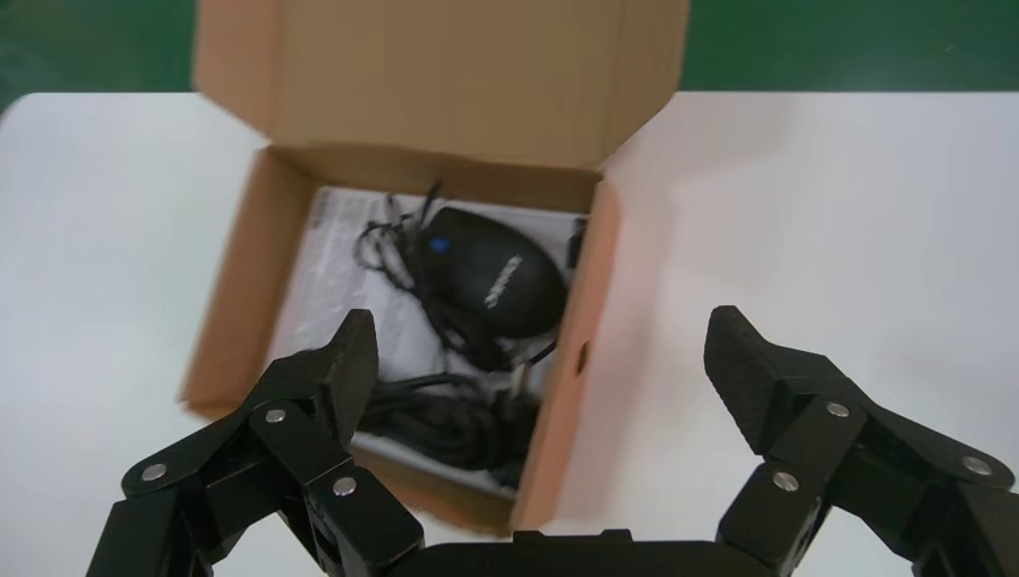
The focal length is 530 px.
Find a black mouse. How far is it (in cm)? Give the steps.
Pixel: (493, 275)
Opposite edges: (467, 310), (519, 232)
Size in the image = √((519 - 467)² + (310 - 232)²) = 94 px
Real size ≈ 5.3 cm
Distance = focal length · real size / size in the image = 530 · 5.3 / 94 = 29.9 cm
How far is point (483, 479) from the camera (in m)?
0.305
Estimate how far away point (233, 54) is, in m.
0.322
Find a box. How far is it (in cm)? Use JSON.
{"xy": [486, 95], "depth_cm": 27.9}
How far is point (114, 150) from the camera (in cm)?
47.3
